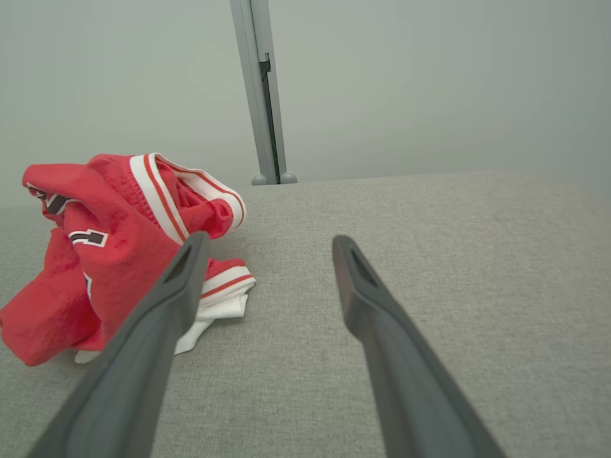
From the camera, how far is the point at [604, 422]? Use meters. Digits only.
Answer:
0.177
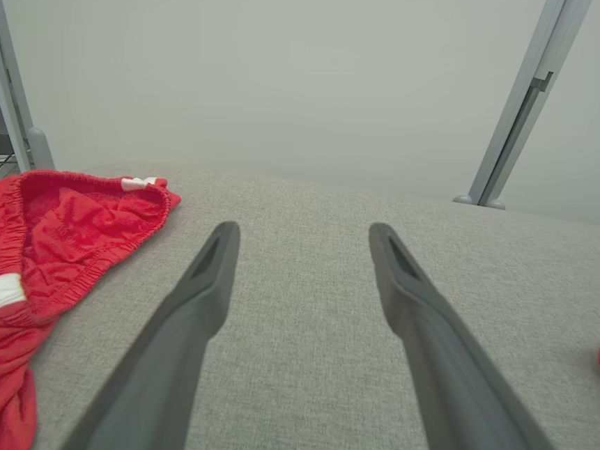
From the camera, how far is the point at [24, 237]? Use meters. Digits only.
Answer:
0.248
